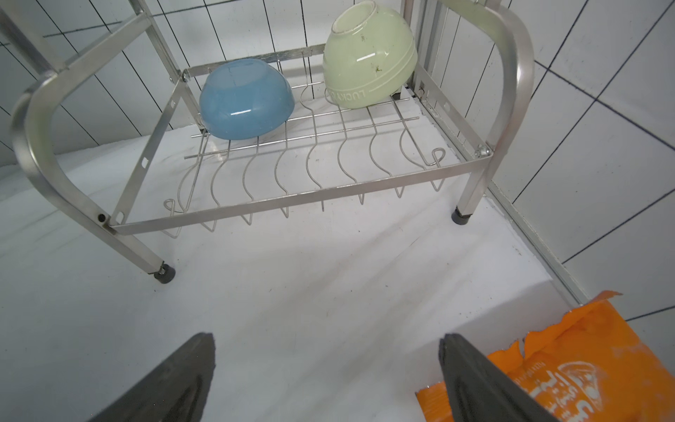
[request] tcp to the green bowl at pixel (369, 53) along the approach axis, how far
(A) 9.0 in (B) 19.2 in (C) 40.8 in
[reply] (A) 9.0 in
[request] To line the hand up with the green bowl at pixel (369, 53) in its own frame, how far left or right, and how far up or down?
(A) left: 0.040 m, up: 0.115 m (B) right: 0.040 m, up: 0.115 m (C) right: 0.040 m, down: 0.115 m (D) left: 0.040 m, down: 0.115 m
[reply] (B) right: 0.040 m, up: 0.115 m
